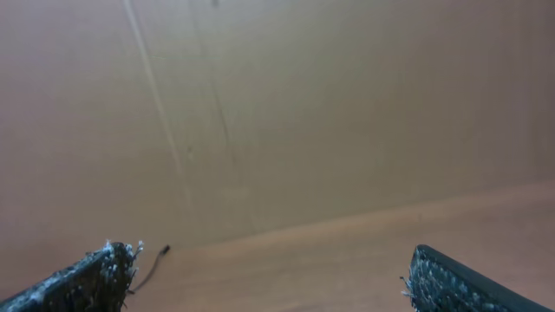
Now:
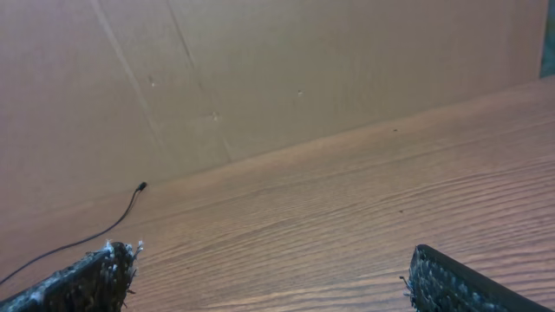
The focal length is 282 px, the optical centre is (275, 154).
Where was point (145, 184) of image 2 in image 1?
[168, 247]
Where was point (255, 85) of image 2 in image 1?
[284, 161]
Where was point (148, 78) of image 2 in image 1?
[188, 149]
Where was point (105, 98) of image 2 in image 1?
[146, 163]
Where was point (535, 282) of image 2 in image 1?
out of view
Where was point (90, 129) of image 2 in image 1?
[128, 190]
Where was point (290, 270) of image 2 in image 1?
out of view
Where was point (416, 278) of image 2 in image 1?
on the gripper
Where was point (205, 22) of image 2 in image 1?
[244, 105]
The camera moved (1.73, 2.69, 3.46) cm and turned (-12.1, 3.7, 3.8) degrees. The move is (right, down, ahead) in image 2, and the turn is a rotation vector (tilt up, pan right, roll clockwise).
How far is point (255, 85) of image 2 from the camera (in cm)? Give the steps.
In image 1: (284, 161)
Lens distortion: small
With the camera's turn undone = (284, 161) rotated by (12.1, -3.7, -3.8) degrees = (264, 101)
Disparity in y = 101 - 85 = 16 px
Pixels from centre = 101 - 154 = -53 px
Depth = (focal length * move down - pixels from centre * move ahead) / disparity = (282 * 2.69 - (-53) * 3.46) / 16 = (758.58 - (-183.38)) / 16 = 941.96 / 16 = 58.9 cm
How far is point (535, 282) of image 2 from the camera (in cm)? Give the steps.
In image 1: out of view, so can't triangulate
Estimated depth ~ 23.3 cm
